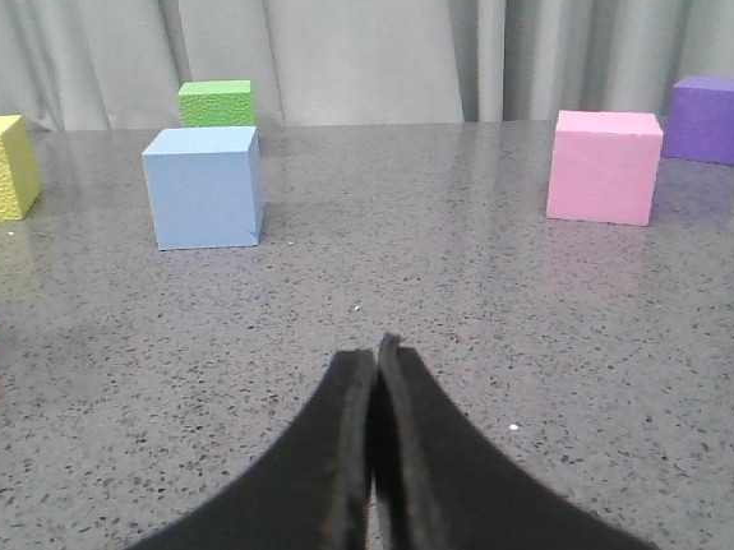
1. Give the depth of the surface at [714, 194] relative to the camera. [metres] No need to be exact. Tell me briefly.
0.45 metres or so.
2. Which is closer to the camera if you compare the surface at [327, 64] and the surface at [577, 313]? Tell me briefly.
Looks like the surface at [577, 313].
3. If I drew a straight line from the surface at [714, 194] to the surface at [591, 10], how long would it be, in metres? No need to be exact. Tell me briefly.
About 0.32 metres, straight-line.
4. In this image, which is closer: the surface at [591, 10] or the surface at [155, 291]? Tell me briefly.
The surface at [155, 291], by the look of it.
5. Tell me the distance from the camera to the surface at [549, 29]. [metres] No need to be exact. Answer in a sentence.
That's 0.65 metres.
